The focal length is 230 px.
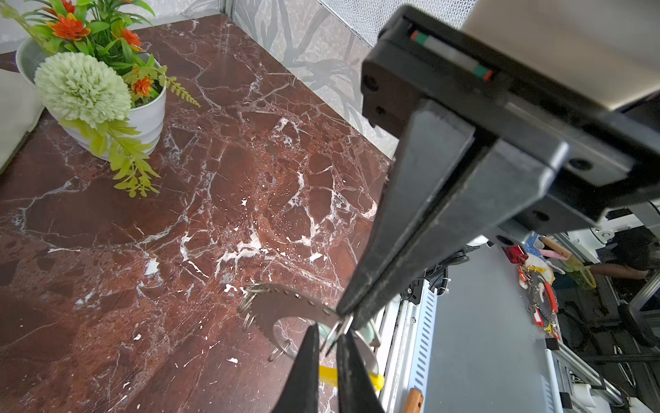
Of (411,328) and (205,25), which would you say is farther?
(205,25)

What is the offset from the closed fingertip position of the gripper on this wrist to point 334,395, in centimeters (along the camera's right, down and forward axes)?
(1.0, 20.9, 24.5)

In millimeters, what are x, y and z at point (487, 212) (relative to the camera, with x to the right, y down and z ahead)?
(50, 2, 72)

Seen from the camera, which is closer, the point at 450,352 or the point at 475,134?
the point at 475,134

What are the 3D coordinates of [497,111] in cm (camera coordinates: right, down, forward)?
(5.4, -2.8, 7.3)

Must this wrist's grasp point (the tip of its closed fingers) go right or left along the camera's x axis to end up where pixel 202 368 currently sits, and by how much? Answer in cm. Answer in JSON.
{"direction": "left", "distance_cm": 15.5}

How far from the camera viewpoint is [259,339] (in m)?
0.328

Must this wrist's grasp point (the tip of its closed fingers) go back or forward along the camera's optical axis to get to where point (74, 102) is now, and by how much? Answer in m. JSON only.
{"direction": "forward", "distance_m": 0.117}

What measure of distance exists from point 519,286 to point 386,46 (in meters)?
0.867

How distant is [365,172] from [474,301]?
398 millimetres

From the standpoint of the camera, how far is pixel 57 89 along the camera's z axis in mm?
207

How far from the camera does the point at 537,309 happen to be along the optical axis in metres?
0.662

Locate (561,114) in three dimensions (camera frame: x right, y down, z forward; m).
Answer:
(0.076, -0.028, 0.076)

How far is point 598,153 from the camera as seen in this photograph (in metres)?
0.072

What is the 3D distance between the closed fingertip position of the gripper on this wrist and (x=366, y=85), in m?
0.098

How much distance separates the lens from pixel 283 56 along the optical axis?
714 mm

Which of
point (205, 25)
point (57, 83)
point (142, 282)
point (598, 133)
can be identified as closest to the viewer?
point (598, 133)

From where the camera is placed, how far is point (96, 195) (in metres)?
0.317

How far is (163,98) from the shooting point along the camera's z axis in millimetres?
314

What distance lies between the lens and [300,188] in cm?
48.6

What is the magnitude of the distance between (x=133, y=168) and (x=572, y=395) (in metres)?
1.029

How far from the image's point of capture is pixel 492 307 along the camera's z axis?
1.934ft

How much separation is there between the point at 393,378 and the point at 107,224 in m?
0.480

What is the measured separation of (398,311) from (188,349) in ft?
1.182

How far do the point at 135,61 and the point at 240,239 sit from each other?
254 mm

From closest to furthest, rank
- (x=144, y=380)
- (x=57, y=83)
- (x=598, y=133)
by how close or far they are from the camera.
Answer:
(x=598, y=133), (x=57, y=83), (x=144, y=380)

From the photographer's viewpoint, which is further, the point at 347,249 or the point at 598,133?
the point at 347,249
